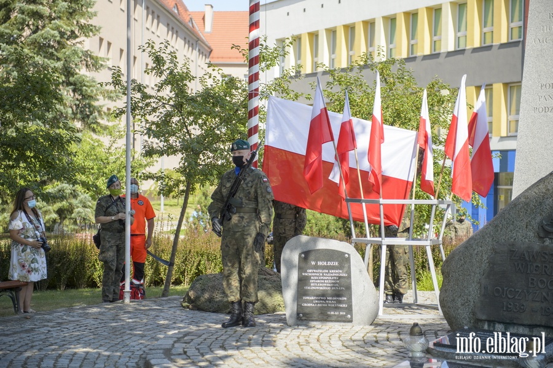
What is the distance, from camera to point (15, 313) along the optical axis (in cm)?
1044

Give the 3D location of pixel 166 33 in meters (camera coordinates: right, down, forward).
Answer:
(-9.47, -12.92, 63.66)

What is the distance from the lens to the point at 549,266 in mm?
6418

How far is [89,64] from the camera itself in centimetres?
2950

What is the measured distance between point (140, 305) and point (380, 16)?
26093mm

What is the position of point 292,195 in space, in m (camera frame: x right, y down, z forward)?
(0.21, 0.15, 10.01)

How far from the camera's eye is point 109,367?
266 inches

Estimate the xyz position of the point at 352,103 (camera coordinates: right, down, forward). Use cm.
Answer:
(171, -180, 1659)

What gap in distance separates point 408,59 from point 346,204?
79.5ft

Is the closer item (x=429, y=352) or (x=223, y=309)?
(x=429, y=352)

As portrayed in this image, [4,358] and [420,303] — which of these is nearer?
[4,358]

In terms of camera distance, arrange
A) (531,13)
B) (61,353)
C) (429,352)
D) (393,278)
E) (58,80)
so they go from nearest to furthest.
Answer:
(429,352) < (61,353) < (531,13) < (393,278) < (58,80)

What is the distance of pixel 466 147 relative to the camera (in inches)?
359

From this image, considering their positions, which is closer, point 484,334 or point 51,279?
point 484,334

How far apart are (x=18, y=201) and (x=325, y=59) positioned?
28.4 meters

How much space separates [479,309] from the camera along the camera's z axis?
6.73 metres

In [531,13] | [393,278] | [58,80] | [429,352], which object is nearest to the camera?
[429,352]

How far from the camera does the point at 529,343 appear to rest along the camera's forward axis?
5.91 m

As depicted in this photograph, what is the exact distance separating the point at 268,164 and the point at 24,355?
4.12 metres

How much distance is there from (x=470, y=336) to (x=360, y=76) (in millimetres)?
12232

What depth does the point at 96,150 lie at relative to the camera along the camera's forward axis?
3062 cm

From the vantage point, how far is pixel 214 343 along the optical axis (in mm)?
7285

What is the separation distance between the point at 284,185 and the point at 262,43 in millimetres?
6174
